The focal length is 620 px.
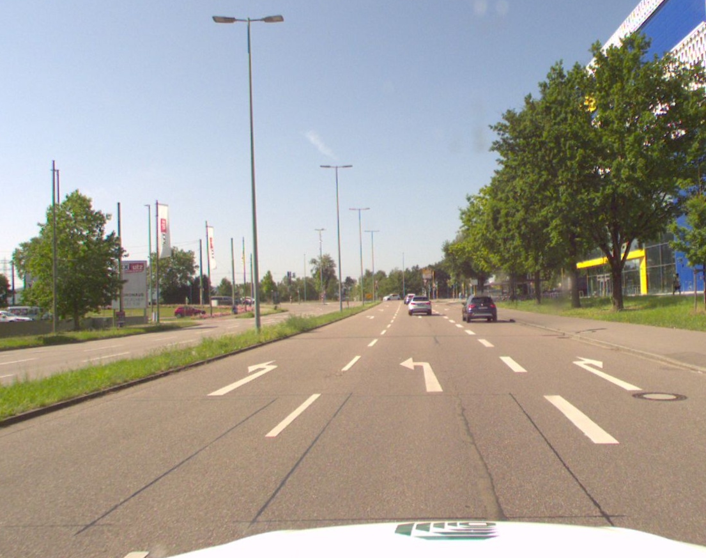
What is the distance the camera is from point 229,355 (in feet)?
54.5

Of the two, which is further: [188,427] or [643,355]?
[643,355]

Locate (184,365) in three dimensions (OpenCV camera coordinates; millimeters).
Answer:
(-3499, 1860, 13980)

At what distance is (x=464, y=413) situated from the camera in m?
7.56

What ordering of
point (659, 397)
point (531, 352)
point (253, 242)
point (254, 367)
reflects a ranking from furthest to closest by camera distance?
point (253, 242) → point (531, 352) → point (254, 367) → point (659, 397)

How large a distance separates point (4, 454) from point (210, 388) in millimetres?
4217

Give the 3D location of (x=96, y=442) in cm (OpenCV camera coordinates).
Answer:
(-262, 170, 693)

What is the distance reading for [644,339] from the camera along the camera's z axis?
16.6m

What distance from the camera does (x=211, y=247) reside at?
76.8 m

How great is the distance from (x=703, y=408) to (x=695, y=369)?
4276 millimetres

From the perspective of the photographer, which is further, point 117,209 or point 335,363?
point 117,209

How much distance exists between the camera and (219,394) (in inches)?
392

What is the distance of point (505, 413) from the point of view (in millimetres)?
7428

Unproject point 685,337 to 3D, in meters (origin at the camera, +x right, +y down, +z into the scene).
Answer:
(9.26, 1.60, 16.03)

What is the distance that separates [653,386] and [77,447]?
7.96 m

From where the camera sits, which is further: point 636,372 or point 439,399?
point 636,372

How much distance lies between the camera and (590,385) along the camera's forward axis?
955 cm

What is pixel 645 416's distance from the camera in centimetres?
706

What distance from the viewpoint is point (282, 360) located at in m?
15.2

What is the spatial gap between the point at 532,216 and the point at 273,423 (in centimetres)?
3771

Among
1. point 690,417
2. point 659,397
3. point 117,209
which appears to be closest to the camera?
point 690,417

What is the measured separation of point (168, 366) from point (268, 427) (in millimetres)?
6862

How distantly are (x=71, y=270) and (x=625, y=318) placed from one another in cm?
3761
